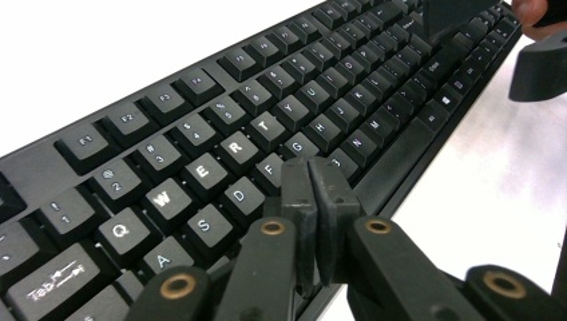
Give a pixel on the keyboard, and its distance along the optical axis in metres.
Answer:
[221, 114], 0.139 metres

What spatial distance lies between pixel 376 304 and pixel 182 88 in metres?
0.127

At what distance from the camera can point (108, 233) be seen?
0.341ft

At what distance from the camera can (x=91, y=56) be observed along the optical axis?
16.6 centimetres

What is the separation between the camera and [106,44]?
173 millimetres

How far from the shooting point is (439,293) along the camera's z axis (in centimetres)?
5.0

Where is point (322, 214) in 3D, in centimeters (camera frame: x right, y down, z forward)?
(1.1, 1.5, 7.9)

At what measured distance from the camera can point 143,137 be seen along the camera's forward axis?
128 mm

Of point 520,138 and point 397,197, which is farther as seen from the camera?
point 520,138

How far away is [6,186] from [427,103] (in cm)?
21.6

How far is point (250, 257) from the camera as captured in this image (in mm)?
60

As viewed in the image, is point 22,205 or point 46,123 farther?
point 46,123

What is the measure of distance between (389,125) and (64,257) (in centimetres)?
16.0

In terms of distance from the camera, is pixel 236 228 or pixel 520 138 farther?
pixel 520 138

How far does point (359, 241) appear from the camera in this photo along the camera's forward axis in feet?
0.214

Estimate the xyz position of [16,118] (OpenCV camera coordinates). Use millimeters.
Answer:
(-128, -20, 138)

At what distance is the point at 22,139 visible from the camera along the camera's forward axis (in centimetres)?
13.4

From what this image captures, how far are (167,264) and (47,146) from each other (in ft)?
0.228
